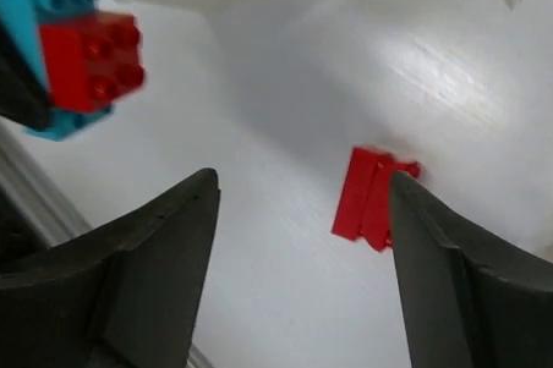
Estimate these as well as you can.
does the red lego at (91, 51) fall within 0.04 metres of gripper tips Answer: No
